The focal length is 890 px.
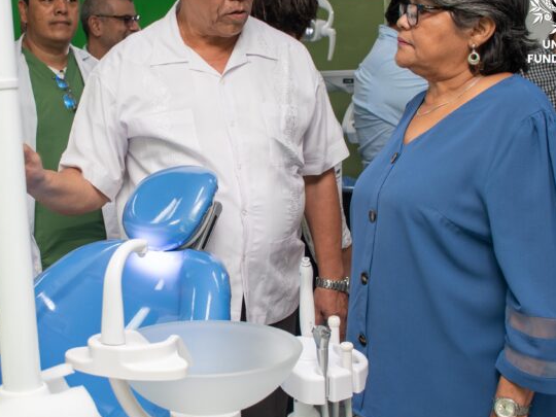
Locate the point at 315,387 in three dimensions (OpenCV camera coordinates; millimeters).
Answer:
(40, 194, 978)

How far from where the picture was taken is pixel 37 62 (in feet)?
8.91

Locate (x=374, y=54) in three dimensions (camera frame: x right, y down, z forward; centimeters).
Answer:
(33, -54, 318)

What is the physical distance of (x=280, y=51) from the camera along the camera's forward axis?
2086mm

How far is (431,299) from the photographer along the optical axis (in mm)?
1494

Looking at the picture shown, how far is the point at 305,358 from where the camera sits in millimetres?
1017

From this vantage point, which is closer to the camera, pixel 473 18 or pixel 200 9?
pixel 473 18

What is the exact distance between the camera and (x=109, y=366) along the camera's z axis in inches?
30.2

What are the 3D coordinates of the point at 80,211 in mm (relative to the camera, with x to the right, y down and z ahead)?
(-427, 7, 1906)

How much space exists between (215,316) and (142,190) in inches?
9.2

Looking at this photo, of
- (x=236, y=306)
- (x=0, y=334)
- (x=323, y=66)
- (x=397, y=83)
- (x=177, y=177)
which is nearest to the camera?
(x=0, y=334)

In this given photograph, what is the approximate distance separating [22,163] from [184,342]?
340 millimetres

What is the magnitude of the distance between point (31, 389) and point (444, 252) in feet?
3.01

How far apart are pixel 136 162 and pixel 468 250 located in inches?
32.4

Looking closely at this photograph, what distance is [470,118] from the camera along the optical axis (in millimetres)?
1465

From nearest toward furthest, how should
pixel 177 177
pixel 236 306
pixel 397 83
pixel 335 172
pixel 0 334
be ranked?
pixel 0 334, pixel 177 177, pixel 236 306, pixel 335 172, pixel 397 83

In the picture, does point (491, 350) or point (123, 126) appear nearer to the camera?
point (491, 350)

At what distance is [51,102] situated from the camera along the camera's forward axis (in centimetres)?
268

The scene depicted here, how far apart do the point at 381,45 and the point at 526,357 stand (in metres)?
1.92

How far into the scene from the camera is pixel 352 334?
1.64m

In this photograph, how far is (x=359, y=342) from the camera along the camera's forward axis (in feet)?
5.32

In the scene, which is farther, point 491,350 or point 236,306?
point 236,306

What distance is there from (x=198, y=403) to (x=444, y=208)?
73cm
